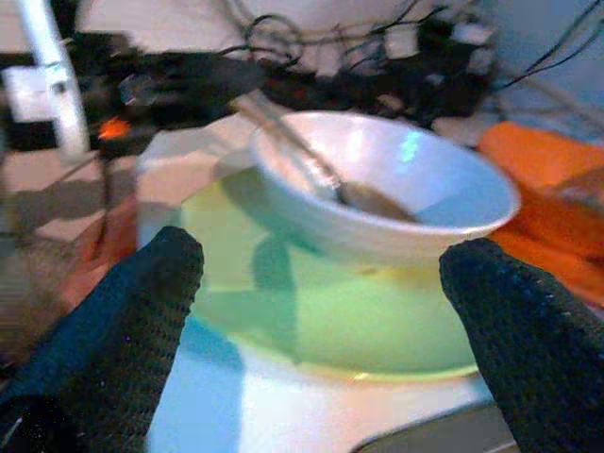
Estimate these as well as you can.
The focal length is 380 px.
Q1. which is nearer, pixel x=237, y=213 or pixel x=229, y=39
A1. pixel x=237, y=213

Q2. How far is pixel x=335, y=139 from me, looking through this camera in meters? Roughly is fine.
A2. 0.28

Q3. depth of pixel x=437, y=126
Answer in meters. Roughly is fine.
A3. 0.54

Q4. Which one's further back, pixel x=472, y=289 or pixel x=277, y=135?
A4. pixel x=277, y=135

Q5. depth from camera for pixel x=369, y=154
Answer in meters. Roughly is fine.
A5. 0.29

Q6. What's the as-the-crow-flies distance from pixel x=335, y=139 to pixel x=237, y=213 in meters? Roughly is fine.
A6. 0.09

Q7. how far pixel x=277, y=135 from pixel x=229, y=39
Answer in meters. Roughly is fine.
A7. 0.45

